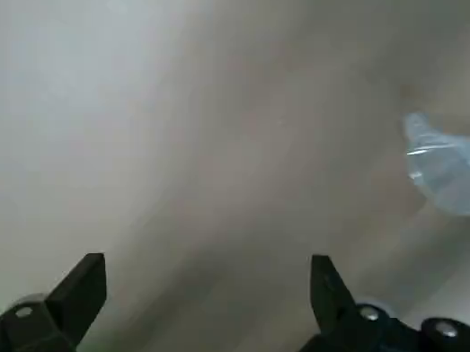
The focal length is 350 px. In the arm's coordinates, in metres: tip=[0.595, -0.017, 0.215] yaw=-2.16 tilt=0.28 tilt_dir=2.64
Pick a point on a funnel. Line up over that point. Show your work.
Funnel: pixel (452, 168)
Going straight down, the gripper lands at: (218, 112)
Gap right in the image: about 0.258 m
Gap up in the image: about -0.069 m
Image right, in the arm's axes = (cos(yaw), sin(yaw)) = (cos(-2.16), sin(-2.16)) = (-0.556, -0.831)
Image up, in the arm's axes = (-sin(yaw), cos(yaw)) = (0.831, -0.556)
Move = gap right * image right + gap up * image up = 0.258 * (-0.556, -0.831) + (-0.069) * (0.831, -0.556) = (-0.201, -0.176) m
Target = tip + move = (0.595, -0.017) + (-0.201, -0.176) = (0.394, -0.193) m
Length of the move = sqrt((-0.201)^2 + (-0.176)^2) = 0.267 m
Lined up already (within 0.02 m)? 0.267 >= 0.02, so no
